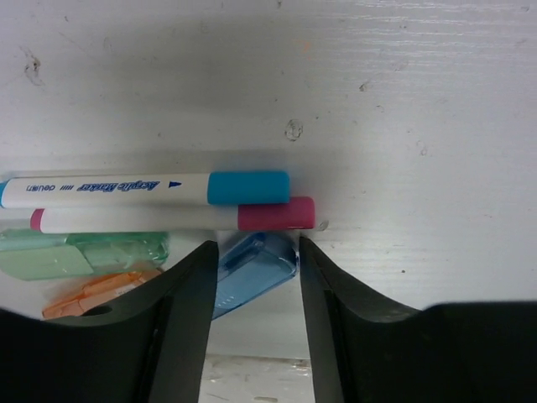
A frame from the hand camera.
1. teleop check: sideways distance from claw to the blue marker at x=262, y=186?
Right by 0.002 m
